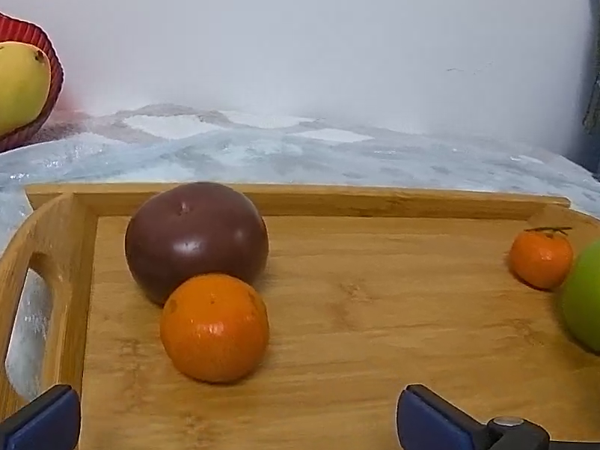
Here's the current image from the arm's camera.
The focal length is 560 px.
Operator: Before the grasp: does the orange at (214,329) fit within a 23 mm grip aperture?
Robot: No.
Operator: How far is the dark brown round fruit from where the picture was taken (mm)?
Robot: 241 mm.
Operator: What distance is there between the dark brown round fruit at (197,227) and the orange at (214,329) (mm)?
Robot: 54 mm.
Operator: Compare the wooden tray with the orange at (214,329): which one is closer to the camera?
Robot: The orange.
